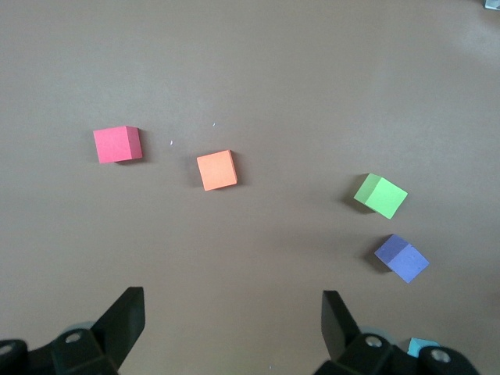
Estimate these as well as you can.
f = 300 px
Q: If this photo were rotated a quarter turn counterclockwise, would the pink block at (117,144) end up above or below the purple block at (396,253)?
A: Below.
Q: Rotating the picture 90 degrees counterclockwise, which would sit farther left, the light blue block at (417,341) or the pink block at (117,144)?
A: The pink block.
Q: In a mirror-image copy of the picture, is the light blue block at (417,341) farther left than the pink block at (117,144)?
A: Yes.
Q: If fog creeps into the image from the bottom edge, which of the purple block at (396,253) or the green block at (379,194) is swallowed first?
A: The purple block.
